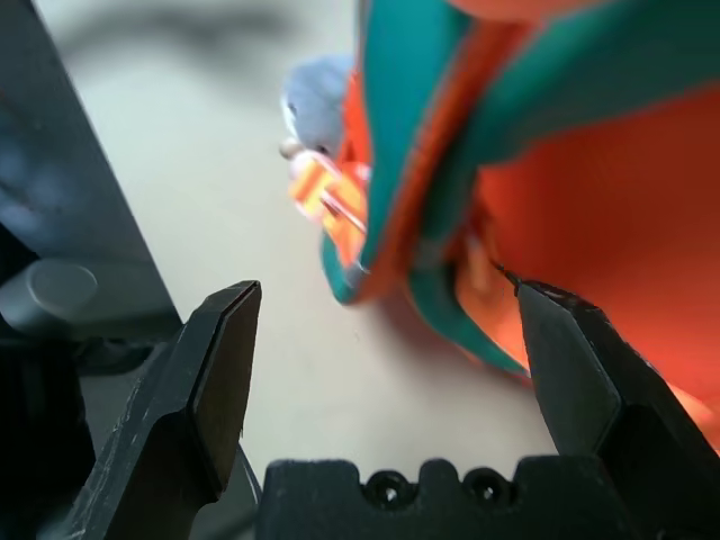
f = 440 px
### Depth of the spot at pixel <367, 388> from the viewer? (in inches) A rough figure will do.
10 in

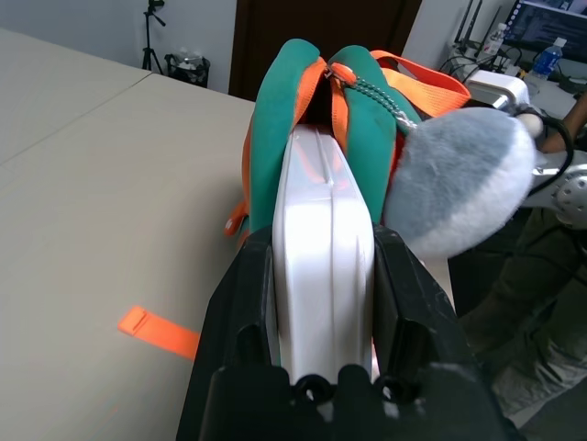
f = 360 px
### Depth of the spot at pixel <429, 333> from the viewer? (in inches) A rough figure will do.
3 in

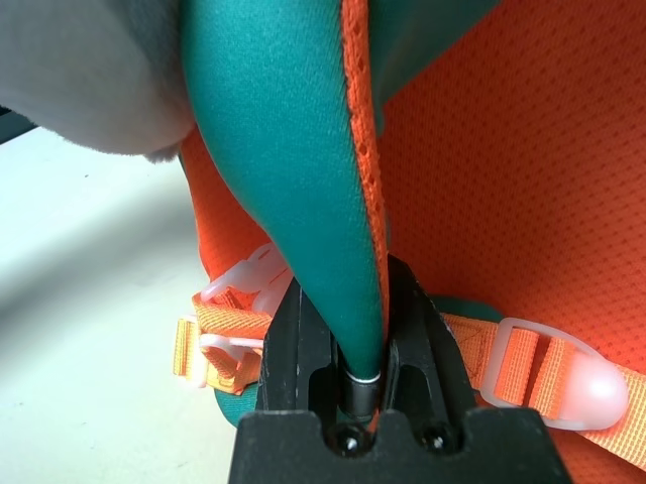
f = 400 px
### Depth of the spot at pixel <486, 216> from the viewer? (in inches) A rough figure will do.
5 in

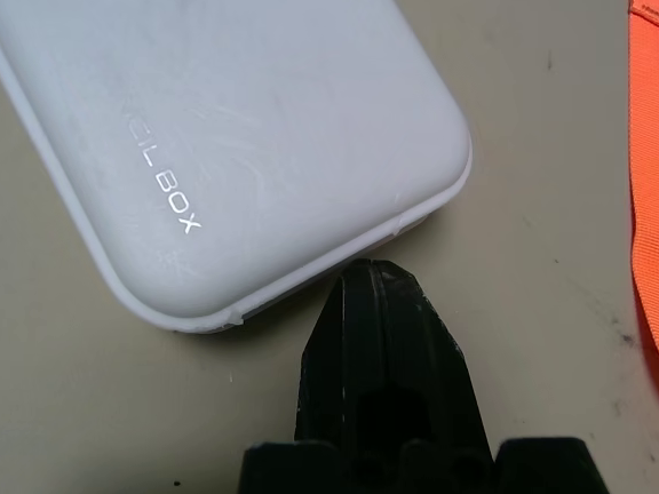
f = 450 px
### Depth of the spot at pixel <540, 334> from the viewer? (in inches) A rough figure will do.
5 in

